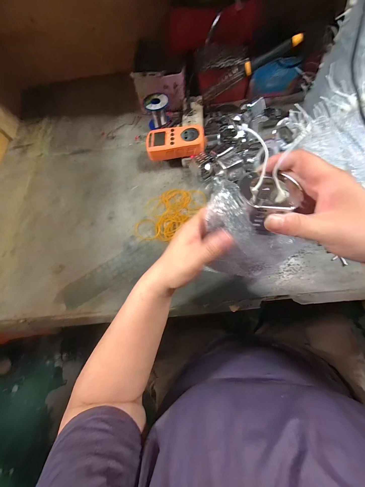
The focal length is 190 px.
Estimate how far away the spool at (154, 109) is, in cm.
49.9
